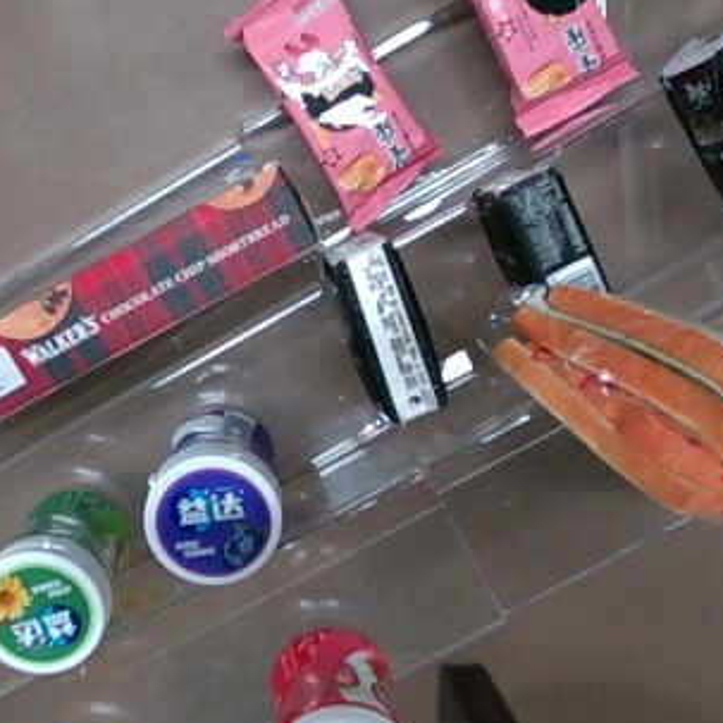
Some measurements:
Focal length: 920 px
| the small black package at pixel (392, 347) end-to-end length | 8 cm |
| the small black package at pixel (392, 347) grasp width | 3 cm |
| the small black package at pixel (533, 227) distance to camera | 36 cm |
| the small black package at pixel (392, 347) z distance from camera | 37 cm |
